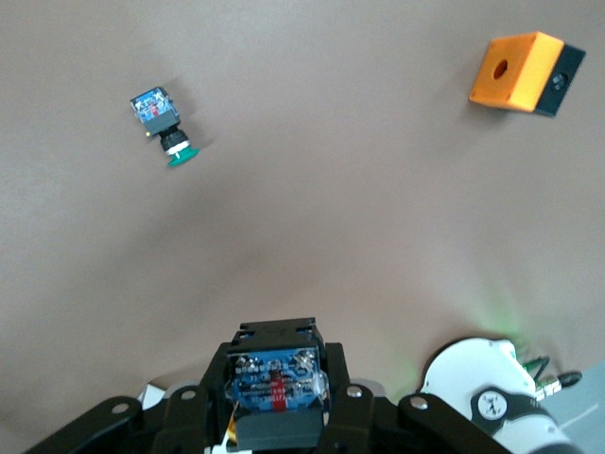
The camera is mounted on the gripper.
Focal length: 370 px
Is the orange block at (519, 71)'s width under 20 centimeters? Yes
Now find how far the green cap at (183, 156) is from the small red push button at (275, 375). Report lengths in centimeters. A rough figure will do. About 32 centimeters, straight-line.
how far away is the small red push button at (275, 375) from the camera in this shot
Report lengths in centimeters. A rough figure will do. 13 centimeters, roughly.
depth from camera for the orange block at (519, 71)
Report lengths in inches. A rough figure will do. It's 15 inches away.
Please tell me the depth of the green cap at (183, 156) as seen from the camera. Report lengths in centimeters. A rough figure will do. Roughly 39 centimeters from the viewpoint.
